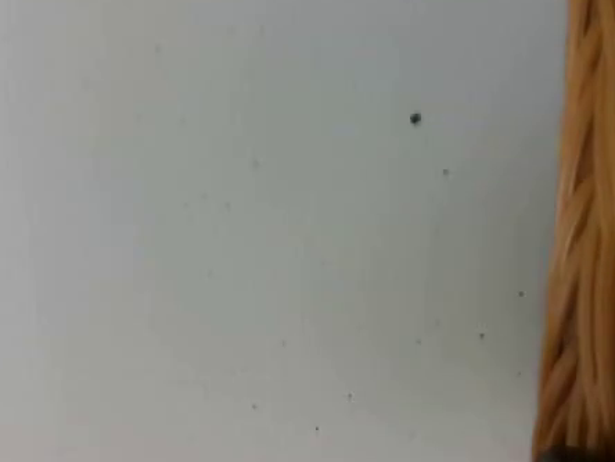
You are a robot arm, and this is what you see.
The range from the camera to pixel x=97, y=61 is 17.1 centimetres.
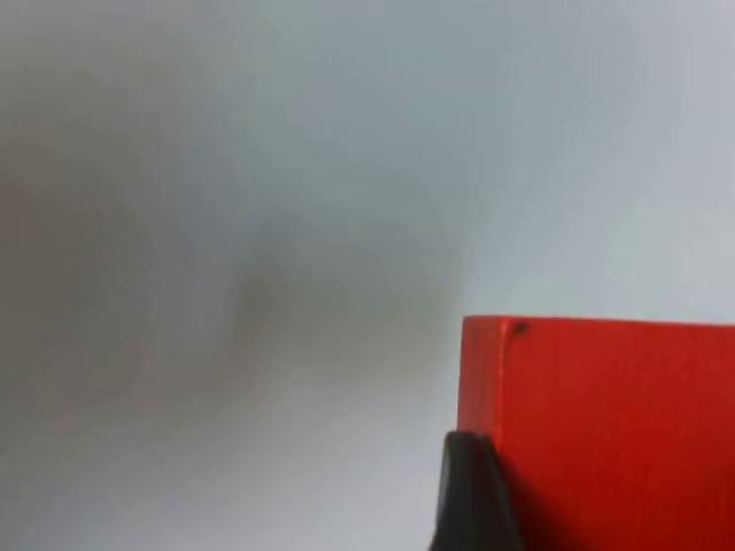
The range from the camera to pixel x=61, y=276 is 18.7 centimetres.
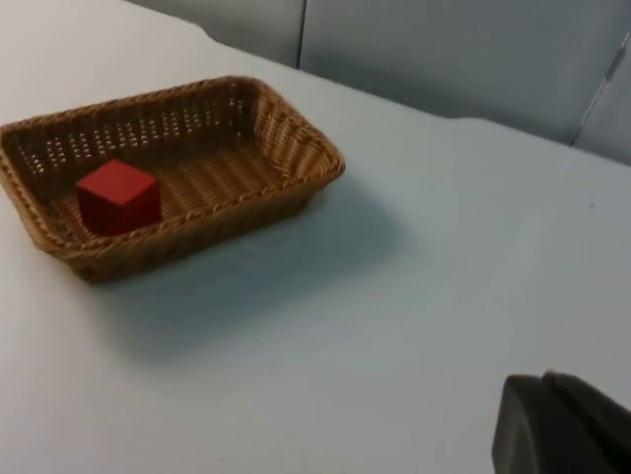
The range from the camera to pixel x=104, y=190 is 50.3 centimetres.
